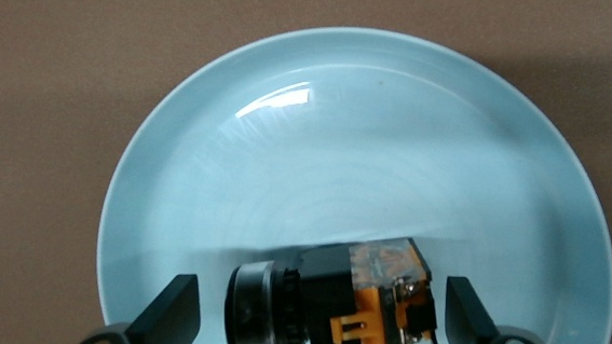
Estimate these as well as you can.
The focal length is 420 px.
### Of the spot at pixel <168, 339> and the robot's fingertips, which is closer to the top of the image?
The robot's fingertips are nearer the top of the image than the spot at pixel <168, 339>.

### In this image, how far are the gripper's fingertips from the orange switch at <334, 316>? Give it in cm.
The fingertips are 3.4cm from the orange switch at <334, 316>.

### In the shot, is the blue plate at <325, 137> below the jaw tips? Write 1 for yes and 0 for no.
0.

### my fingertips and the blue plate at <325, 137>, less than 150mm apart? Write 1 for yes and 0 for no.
1

